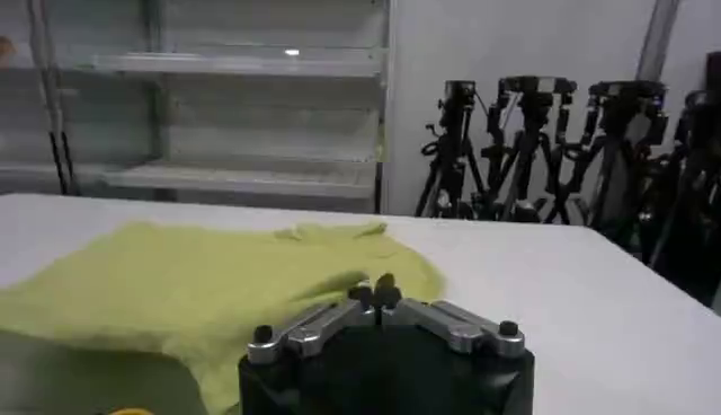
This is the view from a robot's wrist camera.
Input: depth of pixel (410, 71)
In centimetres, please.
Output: 150.3
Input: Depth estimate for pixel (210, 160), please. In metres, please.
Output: 1.455
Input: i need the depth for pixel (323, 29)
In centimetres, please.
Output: 141.3
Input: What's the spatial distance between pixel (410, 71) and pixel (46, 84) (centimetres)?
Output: 120.3
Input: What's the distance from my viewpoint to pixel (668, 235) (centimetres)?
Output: 118.1
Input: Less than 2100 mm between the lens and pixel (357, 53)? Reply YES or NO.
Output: YES
